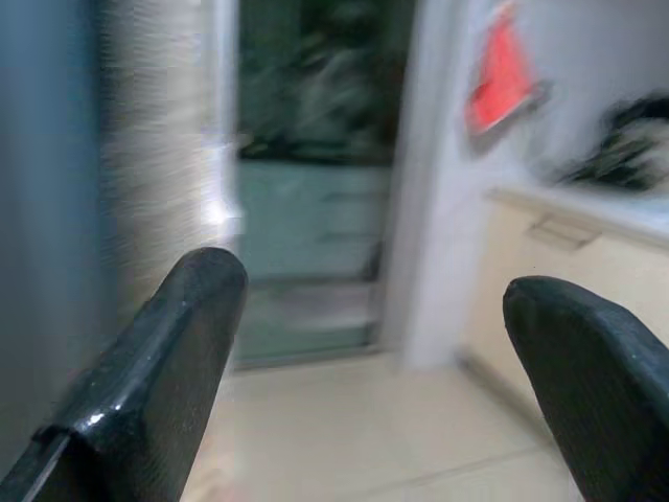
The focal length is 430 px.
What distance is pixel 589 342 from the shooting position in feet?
0.234

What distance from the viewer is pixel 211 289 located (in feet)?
0.265

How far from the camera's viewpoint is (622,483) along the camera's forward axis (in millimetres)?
65

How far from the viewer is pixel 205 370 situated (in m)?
0.078

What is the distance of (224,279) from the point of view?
0.088 m

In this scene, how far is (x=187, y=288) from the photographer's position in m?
0.077

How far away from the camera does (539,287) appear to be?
9.1 cm

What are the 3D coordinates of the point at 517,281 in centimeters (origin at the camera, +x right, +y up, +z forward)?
(4.2, -0.5, 10.0)

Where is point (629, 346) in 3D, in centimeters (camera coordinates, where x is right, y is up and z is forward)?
(4.5, -1.3, 6.6)

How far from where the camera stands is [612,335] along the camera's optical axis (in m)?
0.069

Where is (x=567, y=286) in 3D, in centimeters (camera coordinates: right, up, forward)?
(4.6, -0.5, 8.7)

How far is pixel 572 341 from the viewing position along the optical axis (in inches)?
2.98

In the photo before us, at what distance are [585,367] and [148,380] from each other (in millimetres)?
69
